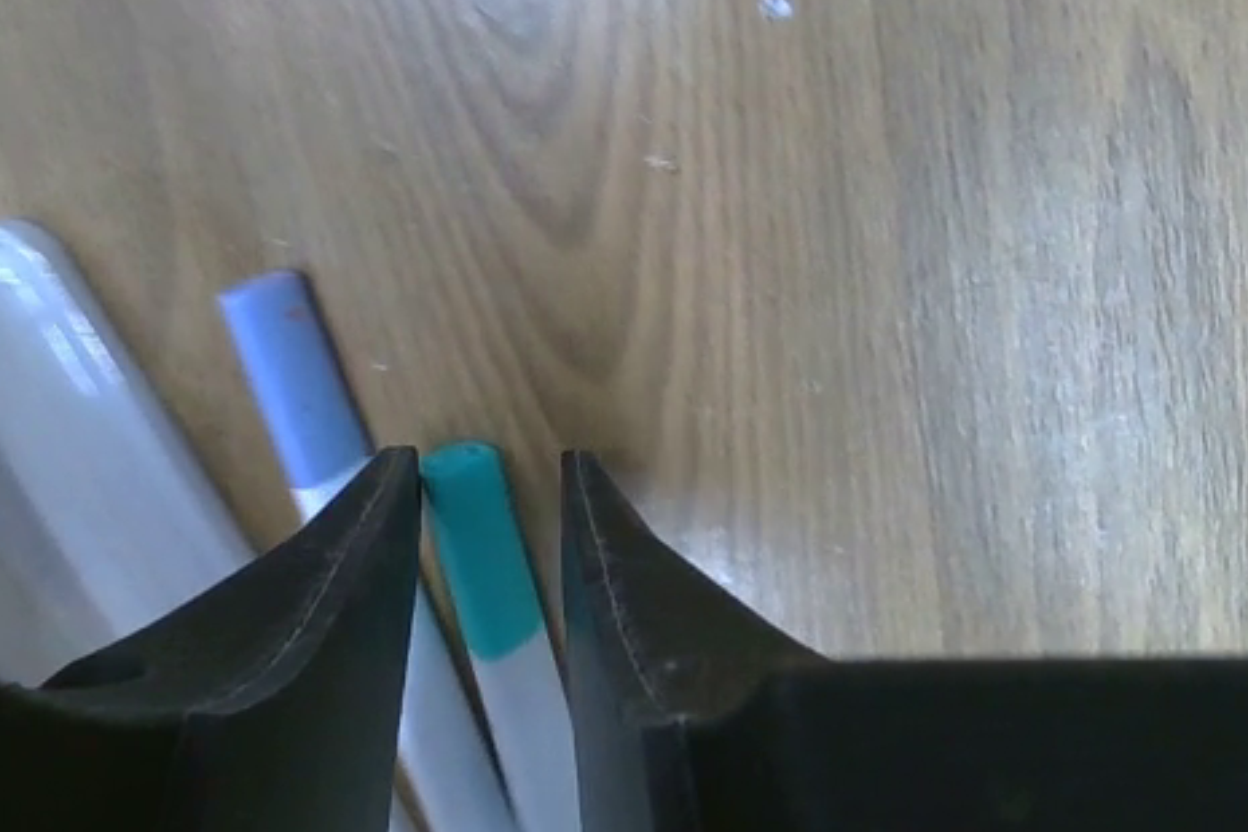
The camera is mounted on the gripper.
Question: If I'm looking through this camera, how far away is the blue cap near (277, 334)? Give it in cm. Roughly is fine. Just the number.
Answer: 15

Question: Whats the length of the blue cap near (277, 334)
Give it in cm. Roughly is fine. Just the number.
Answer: 3

